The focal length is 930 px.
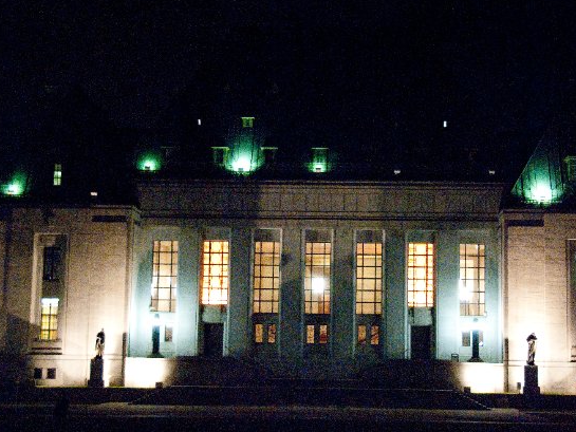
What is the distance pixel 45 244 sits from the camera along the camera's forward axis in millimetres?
57549

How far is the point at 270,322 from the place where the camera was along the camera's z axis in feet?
188

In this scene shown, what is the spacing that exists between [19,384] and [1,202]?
1229 cm

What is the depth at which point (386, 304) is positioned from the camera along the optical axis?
56.4 metres

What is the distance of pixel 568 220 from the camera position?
5470 centimetres

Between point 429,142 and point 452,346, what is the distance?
42.6ft

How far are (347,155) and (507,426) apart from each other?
2682 cm

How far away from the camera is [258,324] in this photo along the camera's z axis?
5734 cm

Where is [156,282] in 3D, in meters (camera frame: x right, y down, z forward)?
(-8.13, 4.14, 58.08)

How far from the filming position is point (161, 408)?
1710 inches

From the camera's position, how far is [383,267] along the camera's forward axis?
187ft

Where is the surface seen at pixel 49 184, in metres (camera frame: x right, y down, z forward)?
(-15.11, -2.01, 59.57)

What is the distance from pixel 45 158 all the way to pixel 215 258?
1273cm

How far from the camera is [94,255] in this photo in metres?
56.4

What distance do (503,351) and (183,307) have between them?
19.4 m

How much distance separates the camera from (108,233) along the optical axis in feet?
185

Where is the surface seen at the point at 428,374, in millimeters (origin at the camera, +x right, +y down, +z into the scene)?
(7912, 8925, 52026)

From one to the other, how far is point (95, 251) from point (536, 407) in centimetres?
2738
